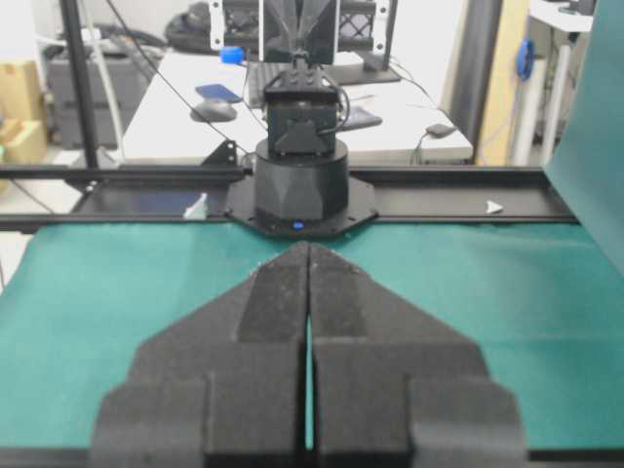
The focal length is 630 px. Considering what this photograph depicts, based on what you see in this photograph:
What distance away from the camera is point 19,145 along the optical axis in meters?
3.184

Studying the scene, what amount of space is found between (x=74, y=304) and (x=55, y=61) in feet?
9.736

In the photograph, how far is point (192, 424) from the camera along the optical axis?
0.078 metres

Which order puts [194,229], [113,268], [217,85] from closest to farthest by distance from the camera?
[113,268], [194,229], [217,85]

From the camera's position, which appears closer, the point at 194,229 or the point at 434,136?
the point at 194,229

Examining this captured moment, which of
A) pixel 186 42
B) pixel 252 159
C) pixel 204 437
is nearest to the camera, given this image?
pixel 204 437

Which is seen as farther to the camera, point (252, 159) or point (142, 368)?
point (252, 159)

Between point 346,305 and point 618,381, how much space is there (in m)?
0.553

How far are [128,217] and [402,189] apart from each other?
38.6cm

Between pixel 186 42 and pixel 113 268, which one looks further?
pixel 186 42

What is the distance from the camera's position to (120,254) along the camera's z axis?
2.460 ft

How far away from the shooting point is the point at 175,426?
0.078 meters

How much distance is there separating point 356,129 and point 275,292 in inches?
43.19

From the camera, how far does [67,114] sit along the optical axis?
3.387 meters

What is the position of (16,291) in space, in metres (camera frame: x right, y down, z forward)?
(-0.312, 0.051, 0.677)

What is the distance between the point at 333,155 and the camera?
0.784m

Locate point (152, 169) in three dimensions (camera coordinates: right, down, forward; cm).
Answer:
(-23.0, -11.0, 93.8)

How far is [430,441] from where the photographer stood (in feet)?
0.256

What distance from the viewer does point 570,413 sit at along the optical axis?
539 mm

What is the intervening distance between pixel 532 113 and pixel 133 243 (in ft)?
6.537

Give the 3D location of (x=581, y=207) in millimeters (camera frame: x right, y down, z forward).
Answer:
(360, -48, 835)

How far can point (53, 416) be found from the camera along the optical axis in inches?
20.54

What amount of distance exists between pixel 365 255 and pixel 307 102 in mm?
194
